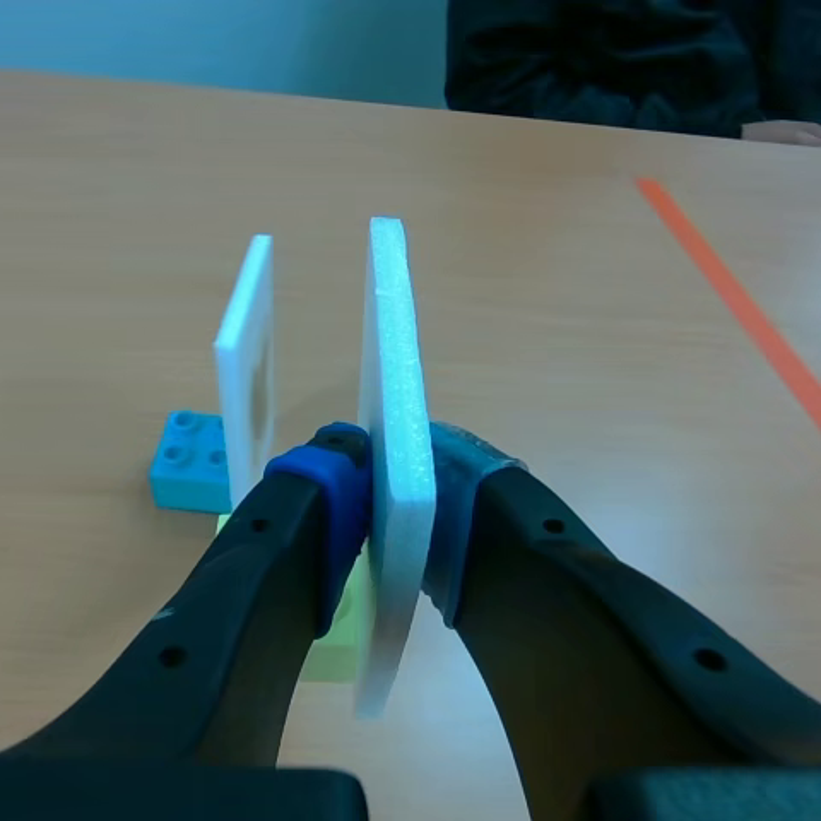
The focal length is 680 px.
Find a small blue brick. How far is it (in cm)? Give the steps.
Pixel: (189, 479)
Endpoints: (189, 411), (189, 508)
Size in the image = 508 - 411 = 97 px
Actual size: about 3.7 cm
Distance = focal length * actual size / size in the image = 680 * 3.7 / 97 = 25.9 cm
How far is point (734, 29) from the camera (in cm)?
67.4
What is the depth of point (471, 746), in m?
0.203
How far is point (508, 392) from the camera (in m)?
0.307
